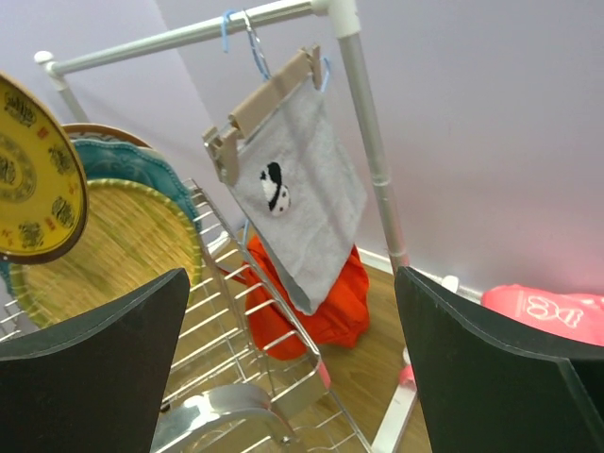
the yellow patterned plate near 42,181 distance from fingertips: 232 millimeters.
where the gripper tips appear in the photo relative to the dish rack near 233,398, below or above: Above.
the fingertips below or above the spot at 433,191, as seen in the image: Below.
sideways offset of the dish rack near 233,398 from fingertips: Left 34 millimeters.
